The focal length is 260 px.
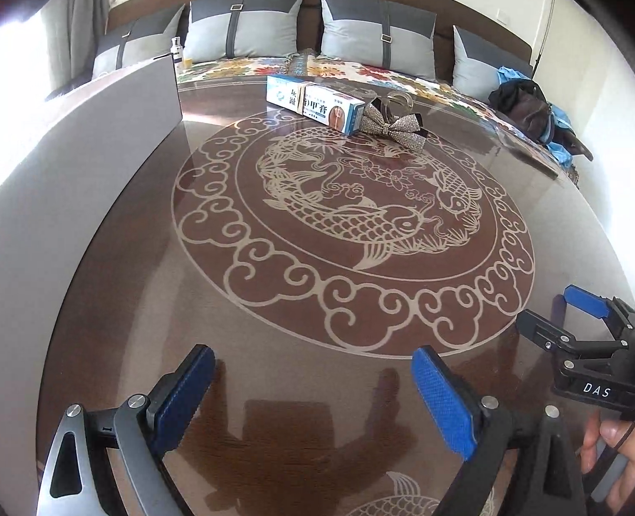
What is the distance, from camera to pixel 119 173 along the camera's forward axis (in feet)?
0.57

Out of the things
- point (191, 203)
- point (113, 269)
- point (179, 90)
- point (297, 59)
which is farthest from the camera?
point (297, 59)

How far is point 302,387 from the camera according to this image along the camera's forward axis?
11.3cm

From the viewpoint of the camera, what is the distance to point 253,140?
239 mm

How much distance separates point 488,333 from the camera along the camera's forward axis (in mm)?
139

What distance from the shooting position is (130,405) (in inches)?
2.27

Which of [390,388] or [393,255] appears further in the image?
[393,255]

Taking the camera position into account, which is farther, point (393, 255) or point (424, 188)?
point (424, 188)

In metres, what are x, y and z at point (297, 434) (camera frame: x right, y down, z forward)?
(-0.009, 0.082, 0.099)

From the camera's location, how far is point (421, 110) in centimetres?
37.9

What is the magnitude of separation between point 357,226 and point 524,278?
16.1 cm

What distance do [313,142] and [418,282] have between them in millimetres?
175

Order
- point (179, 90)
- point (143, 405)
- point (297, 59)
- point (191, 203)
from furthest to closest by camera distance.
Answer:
point (297, 59) → point (179, 90) → point (191, 203) → point (143, 405)

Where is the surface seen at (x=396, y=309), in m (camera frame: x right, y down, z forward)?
(0.046, 0.030, 0.144)

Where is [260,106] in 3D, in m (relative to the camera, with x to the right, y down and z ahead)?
(-0.076, -0.210, 0.301)

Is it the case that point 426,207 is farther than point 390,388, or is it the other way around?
point 426,207

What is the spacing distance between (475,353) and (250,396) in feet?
0.44

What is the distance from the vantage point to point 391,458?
0.09m

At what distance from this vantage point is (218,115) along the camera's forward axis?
0.920ft

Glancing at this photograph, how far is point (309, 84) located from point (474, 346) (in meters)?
0.31

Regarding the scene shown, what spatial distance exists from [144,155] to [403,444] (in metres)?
0.32

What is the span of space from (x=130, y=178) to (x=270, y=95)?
0.21 meters

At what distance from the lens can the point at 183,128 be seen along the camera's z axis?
0.26m
